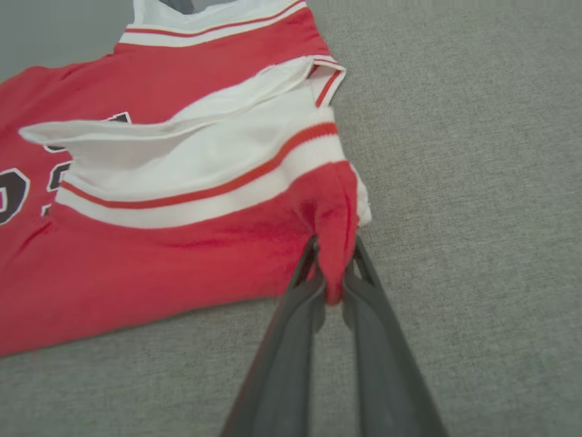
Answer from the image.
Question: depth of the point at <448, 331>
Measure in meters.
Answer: 0.121 meters

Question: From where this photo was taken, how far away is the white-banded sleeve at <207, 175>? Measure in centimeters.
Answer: 15.4 centimeters

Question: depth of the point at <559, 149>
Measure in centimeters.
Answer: 14.4 centimeters

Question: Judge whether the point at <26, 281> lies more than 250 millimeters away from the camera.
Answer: No

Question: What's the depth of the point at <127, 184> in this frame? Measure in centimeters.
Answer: 16.9 centimeters

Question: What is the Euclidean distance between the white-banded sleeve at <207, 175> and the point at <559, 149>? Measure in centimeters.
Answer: 18.7 centimeters

